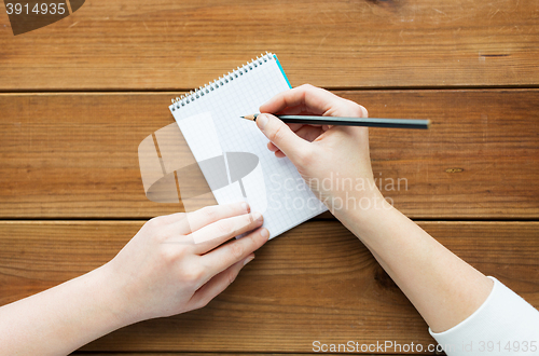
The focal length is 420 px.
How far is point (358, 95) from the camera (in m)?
0.430
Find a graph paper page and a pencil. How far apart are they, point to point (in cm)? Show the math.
Graph paper page: pixel (244, 136), depth ~ 43.0 cm
Pencil: pixel (349, 122), depth ~ 35.0 cm
Difference across the image ~ 9.2 cm
Depth difference = 43.0 - 35.0 = 8.0 cm
Straight-line distance = sqrt(difference across the image**2 + depth difference**2) = sqrt(9.2**2 + 8.0**2) = 12.2 cm
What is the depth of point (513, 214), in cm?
42.5
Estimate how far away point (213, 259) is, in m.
0.381
